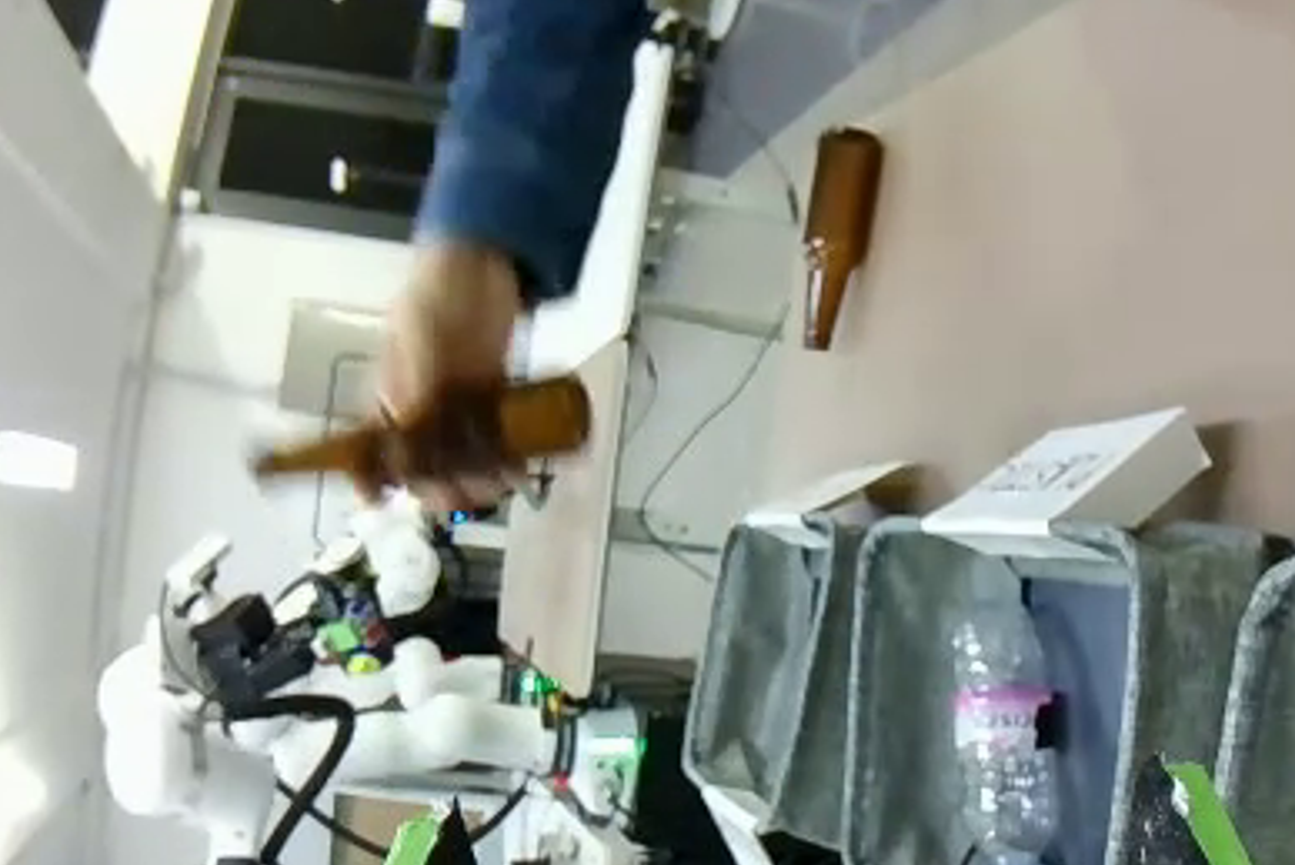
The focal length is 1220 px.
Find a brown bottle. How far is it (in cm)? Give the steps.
Position in the image: (846, 158)
Edge pixels: (818, 350), (855, 129)
Span in pixels = sqrt((855 - 818)**2 + (350 - 129)**2) = 224 px
Physical span ~ 19.9 cm
Distance from the camera = focal length * physical span / span in pixels = 1220 * 19.9 / 224 = 108.4 cm
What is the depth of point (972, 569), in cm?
72.6
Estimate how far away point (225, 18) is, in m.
5.221
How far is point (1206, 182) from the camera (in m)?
0.594
